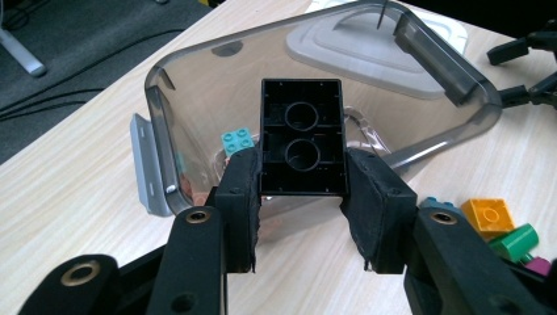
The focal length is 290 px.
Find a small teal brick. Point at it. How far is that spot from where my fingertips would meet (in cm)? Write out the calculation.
Where the fingertips would meet: at (302, 176), depth ≈ 11.4 cm
Small teal brick: at (237, 141), depth ≈ 31.5 cm
Ahead = object depth − fingertip depth = 31.5 − 11.4 = 20.1 cm
Right of the fingertips ≈ -5.5 cm
Down from the fingertips ≈ -2.6 cm
Straight-line distance = √(ahead² + right² + down²) = √(20.1² + (-5.5)² + (-2.6)²) = 21.0 cm
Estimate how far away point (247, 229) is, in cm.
7.8
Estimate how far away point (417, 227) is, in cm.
7.0
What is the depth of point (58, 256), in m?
0.28
